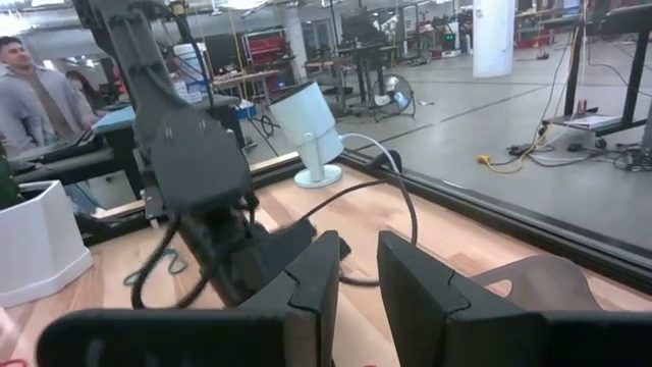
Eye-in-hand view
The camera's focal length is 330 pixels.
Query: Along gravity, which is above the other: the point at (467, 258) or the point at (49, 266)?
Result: the point at (49, 266)
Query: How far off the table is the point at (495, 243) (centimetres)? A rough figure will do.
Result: about 0 cm
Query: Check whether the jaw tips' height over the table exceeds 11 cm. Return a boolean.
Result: true
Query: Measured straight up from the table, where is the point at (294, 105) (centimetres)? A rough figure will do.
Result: about 17 cm
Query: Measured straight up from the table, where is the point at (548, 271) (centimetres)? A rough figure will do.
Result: about 8 cm
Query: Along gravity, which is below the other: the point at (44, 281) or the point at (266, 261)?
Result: the point at (44, 281)
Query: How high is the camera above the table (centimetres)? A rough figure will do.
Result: about 27 cm
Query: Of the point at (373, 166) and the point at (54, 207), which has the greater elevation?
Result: the point at (54, 207)
